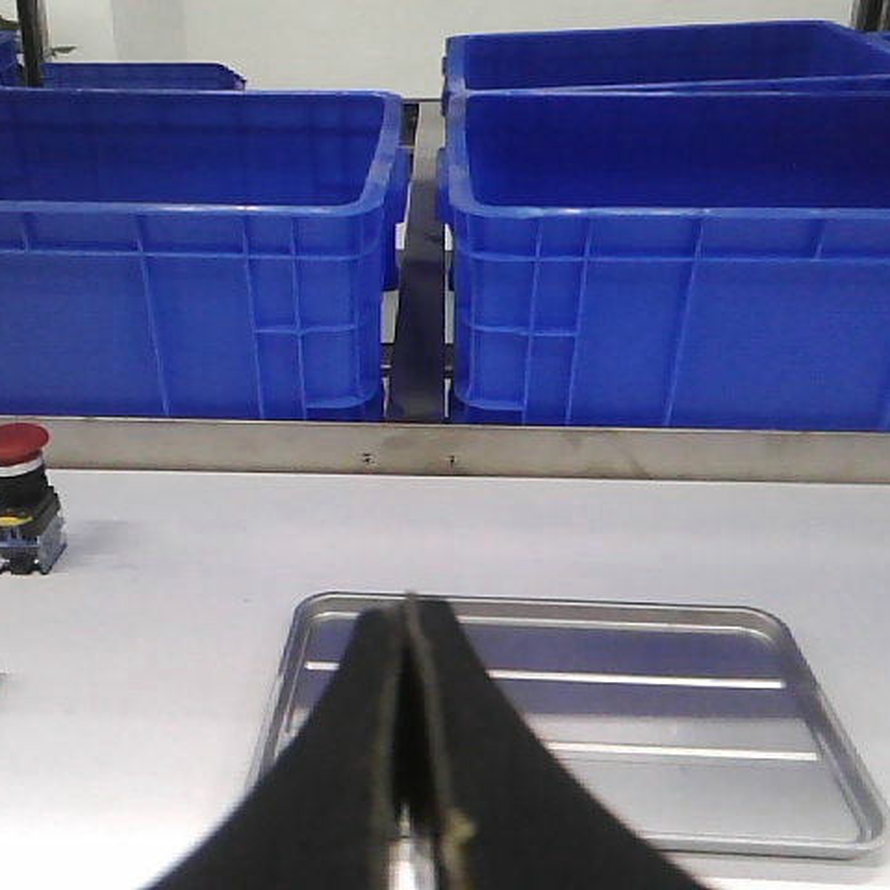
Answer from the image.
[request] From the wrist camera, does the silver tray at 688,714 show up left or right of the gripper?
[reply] right
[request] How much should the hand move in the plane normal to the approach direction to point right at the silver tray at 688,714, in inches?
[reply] right 4.8, down 6.9
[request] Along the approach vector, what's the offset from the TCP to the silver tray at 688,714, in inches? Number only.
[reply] 8.4
